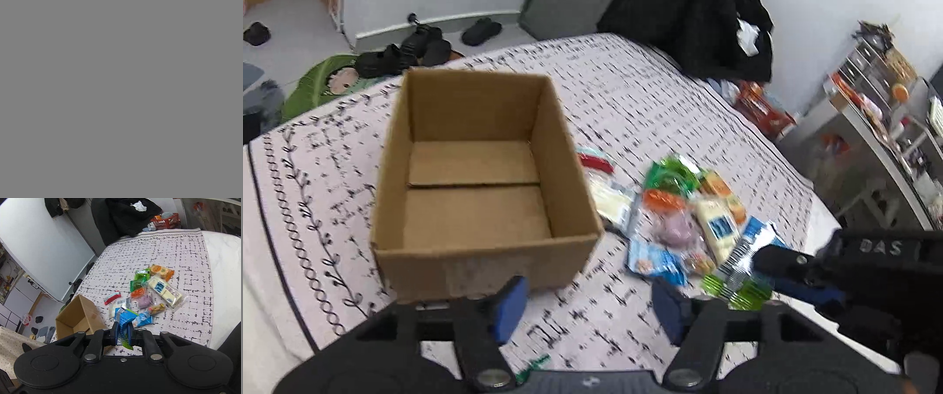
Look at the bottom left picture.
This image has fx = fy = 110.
Q: Tell me: the blue snack packet at (123, 318) or the orange biscuit pack at (162, 271), which is nearer the camera?
A: I'd say the blue snack packet.
Q: I'm curious how wide the long cream cracker pack at (164, 291) is. Roughly is fine.
A: 4 centimeters, roughly.
Q: If you measured straight from the purple sweet at (143, 301) to the orange biscuit pack at (162, 271) with a ruler, what would you get? Roughly is fine.
A: About 13 centimeters, straight-line.
Q: How far does the camera sit from the long cream cracker pack at (164, 291)? Roughly is fine.
A: Close to 31 centimeters.
